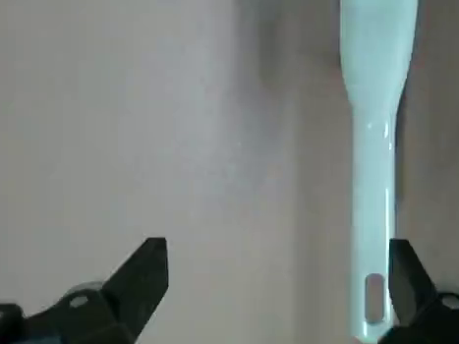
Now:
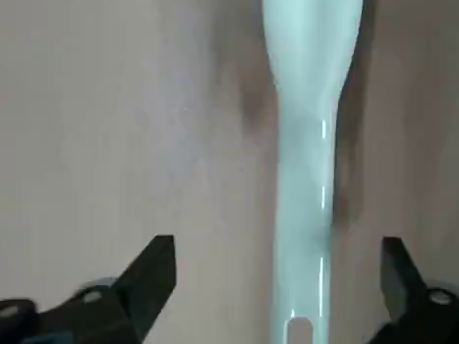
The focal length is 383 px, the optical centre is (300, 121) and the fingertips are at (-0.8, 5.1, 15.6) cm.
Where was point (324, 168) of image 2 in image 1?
[388, 160]
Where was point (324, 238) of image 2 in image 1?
[389, 215]
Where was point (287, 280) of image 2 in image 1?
[364, 244]
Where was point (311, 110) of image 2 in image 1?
[377, 115]
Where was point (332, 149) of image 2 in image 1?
[393, 145]
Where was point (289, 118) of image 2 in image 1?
[361, 123]
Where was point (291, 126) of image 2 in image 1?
[363, 129]
